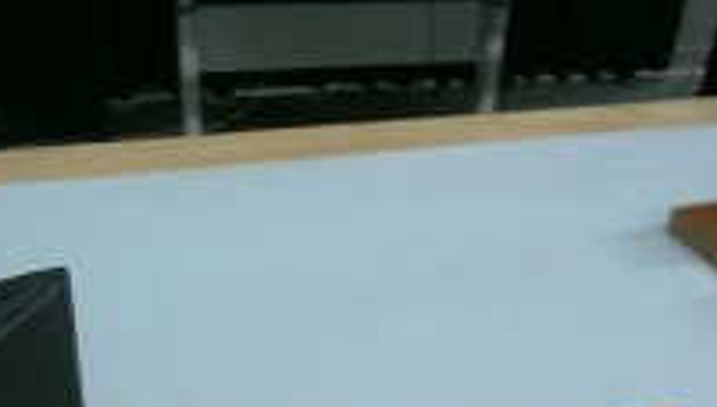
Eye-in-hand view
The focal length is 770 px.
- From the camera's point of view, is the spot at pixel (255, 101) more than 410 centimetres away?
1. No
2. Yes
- 1. No
